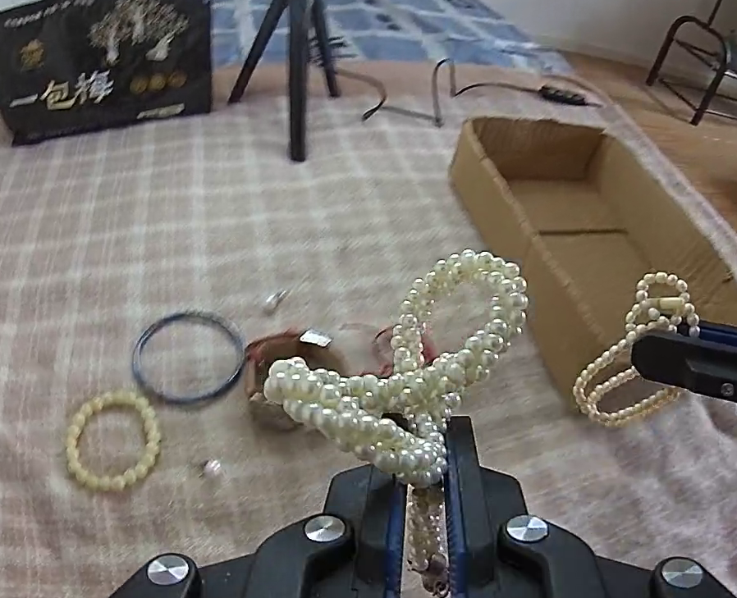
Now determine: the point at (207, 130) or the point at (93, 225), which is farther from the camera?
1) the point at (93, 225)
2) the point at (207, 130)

2

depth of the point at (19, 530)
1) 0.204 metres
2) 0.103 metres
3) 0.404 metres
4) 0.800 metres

1

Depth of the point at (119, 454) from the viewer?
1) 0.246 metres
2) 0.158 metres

1

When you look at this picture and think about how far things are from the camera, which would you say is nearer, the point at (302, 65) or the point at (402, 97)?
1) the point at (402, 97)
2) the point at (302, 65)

2

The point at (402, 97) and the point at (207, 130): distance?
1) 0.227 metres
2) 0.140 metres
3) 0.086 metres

1

